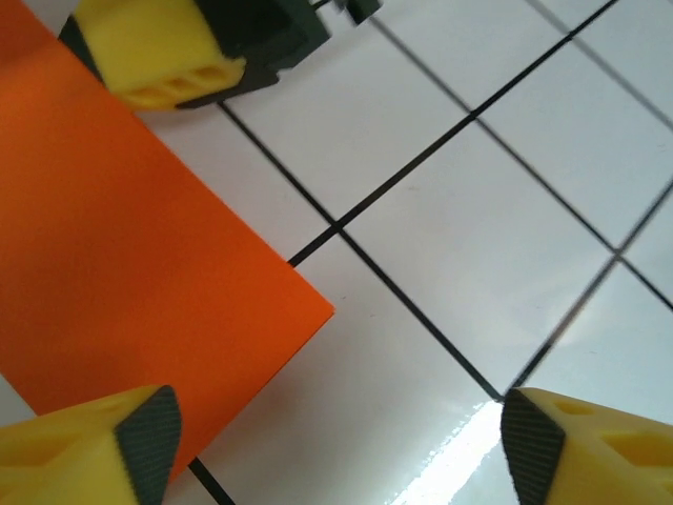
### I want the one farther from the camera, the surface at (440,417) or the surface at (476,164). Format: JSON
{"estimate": "surface at (476,164)"}

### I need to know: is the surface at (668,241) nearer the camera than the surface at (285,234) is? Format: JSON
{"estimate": false}

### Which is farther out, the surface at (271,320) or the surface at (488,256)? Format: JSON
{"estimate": "surface at (488,256)"}

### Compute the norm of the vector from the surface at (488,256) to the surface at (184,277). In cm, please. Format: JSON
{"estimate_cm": 13.3}

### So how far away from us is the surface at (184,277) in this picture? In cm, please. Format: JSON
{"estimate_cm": 12.8}

